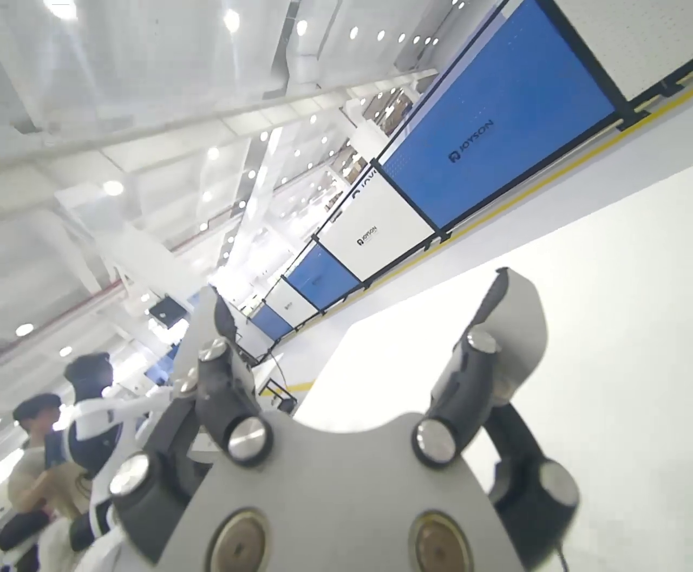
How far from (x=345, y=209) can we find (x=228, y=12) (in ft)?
20.45

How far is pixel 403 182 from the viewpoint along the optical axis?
238.3 centimetres

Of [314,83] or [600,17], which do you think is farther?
[314,83]

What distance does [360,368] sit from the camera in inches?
22.08

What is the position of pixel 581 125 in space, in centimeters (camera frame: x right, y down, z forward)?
(152.6, -98.8, 161.3)

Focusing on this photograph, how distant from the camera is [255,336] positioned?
486.2 centimetres

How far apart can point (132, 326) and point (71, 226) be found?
2.74 meters

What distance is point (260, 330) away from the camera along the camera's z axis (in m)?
5.01

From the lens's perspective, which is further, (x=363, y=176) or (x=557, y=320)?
(x=363, y=176)

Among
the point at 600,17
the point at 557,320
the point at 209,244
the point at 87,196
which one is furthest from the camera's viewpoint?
the point at 209,244

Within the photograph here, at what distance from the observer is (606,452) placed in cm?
18.0

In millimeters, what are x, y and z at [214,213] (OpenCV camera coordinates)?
(-4466, -2025, 7932)

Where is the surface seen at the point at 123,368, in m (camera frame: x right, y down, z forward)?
(-5.352, 2.178, 5.638)

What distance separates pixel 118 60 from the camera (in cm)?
445.6

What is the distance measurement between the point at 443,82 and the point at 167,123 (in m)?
7.04

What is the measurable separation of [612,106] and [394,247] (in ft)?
6.23

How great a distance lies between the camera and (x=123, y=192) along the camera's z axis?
5456 millimetres

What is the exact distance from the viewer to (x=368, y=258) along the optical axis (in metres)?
3.14

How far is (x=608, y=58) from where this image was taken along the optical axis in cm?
123.1

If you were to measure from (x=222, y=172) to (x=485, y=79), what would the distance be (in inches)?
303.43

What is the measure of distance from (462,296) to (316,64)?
10225mm

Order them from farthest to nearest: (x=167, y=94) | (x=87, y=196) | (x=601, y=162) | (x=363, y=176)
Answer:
(x=167, y=94) > (x=87, y=196) > (x=363, y=176) > (x=601, y=162)
